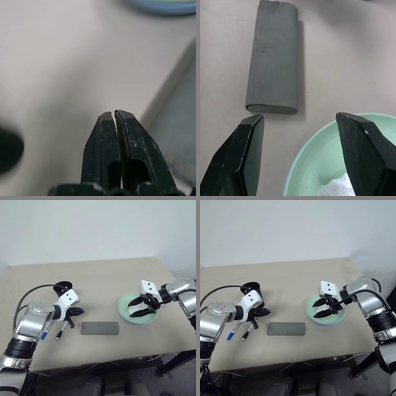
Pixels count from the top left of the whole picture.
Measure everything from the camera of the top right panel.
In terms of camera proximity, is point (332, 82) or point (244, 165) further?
point (332, 82)

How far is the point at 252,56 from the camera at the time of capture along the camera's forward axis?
8.23 inches

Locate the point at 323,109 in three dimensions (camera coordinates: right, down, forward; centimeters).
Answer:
(3.0, 1.4, 22.6)

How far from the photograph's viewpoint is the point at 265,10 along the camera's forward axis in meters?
0.23

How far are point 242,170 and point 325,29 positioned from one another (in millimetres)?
252

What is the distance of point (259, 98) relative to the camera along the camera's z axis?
19.2 centimetres

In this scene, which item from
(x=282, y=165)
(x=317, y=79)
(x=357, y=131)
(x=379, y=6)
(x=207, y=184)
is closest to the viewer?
(x=207, y=184)

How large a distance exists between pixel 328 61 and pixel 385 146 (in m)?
0.19

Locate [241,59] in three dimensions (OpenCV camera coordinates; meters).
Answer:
(-0.073, -0.051, 0.231)

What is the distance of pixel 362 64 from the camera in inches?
10.44

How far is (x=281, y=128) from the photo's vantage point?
209 millimetres

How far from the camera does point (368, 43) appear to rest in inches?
11.05

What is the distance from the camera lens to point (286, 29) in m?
0.23

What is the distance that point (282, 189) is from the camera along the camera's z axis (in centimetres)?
18.2

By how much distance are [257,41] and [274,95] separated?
0.240 feet

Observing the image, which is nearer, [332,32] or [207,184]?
[207,184]

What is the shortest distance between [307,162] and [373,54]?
0.603ft

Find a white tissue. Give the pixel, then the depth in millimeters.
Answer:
(336, 190), 184 millimeters
